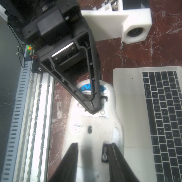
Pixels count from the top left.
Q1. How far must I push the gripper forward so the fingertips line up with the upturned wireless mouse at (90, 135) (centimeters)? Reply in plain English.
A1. In the gripper's forward direction, the gap from the tips to the upturned wireless mouse at (90, 135) measures 1.3 cm.

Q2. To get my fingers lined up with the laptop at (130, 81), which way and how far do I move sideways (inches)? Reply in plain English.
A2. The side offset from the fingertips to the laptop at (130, 81) works out to 4.7 in to the right.

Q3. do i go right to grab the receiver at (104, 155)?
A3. yes

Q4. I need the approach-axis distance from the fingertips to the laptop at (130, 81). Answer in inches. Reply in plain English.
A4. The forward distance from the fingertips along the gripper's pointing direction to the laptop at (130, 81) is 9.4 in.

